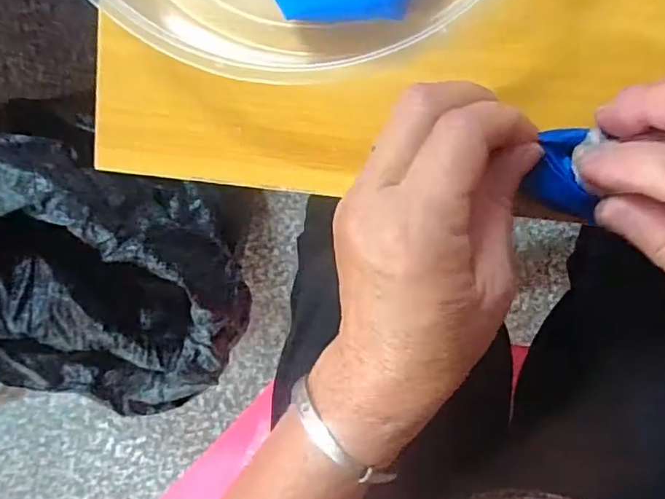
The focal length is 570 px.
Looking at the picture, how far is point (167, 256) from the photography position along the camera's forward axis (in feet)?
1.831

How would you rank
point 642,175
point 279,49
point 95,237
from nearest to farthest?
1. point 642,175
2. point 279,49
3. point 95,237

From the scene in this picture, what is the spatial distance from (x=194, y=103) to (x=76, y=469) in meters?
0.860

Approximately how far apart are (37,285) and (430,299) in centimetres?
56.2

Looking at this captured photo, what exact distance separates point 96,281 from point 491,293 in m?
0.531

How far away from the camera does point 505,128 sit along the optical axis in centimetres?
19.3

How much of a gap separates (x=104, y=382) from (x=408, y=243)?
59.7 centimetres

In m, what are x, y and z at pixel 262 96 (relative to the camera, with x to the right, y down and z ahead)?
(-0.031, -0.072, 0.275)

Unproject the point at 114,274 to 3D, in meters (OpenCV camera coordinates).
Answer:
(-0.220, 0.024, 0.649)

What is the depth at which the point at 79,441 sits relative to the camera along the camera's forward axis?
0.962 metres

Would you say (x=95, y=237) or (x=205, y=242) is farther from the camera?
(x=205, y=242)

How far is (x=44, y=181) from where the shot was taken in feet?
1.802

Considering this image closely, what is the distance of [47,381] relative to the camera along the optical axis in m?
0.673

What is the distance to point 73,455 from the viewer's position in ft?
3.185

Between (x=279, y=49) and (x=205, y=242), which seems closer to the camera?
(x=279, y=49)

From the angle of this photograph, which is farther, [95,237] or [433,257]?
[95,237]

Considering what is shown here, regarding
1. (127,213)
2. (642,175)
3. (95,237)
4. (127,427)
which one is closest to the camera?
(642,175)

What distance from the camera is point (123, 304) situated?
2.140ft

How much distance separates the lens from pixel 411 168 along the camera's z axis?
19.0 cm

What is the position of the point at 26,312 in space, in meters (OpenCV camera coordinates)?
(-0.301, 0.062, 0.645)

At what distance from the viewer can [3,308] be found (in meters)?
0.641

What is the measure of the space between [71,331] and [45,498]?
0.497m
